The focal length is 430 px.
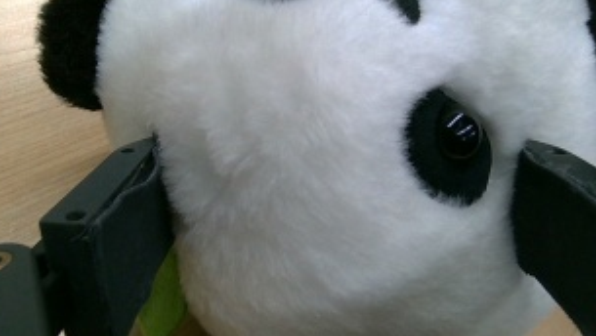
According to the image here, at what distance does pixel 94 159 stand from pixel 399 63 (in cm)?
11.6

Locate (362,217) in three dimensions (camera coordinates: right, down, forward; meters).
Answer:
(0.013, 0.010, 0.084)

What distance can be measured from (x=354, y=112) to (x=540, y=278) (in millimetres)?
47

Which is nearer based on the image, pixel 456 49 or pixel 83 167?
pixel 456 49

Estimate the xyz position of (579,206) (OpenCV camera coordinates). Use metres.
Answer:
(0.045, 0.006, 0.068)

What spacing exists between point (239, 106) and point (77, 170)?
0.089 meters

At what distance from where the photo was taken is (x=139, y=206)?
0.077 metres

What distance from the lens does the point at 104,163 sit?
0.265ft

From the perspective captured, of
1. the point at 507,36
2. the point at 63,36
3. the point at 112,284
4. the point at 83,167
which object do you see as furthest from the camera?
the point at 83,167

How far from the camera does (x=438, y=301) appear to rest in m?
0.091

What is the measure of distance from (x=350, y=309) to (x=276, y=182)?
1.20 inches

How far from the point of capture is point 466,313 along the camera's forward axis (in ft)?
0.311

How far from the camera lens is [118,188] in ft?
0.236

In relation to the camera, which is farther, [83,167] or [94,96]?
[83,167]

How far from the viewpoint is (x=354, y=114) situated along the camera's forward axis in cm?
8.4

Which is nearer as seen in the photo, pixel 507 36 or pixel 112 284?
pixel 112 284

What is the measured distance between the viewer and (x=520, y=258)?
0.086 metres

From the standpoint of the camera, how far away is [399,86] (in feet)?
0.279

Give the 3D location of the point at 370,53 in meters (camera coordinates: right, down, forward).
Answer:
(0.015, -0.023, 0.085)

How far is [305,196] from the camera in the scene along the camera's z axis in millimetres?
86

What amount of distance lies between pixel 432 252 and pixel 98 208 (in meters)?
0.063

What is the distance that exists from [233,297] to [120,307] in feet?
0.093

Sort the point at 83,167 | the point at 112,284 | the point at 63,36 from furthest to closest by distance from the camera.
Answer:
the point at 83,167 → the point at 63,36 → the point at 112,284
